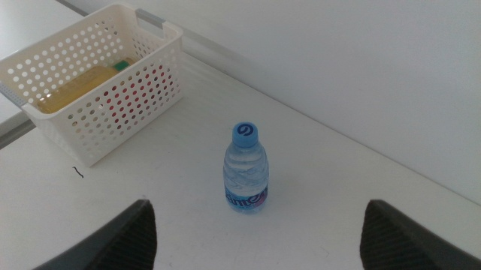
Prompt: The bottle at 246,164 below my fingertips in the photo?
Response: No.

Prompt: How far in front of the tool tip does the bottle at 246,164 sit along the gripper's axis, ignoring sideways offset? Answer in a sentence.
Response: The bottle at 246,164 is 28 centimeters ahead.

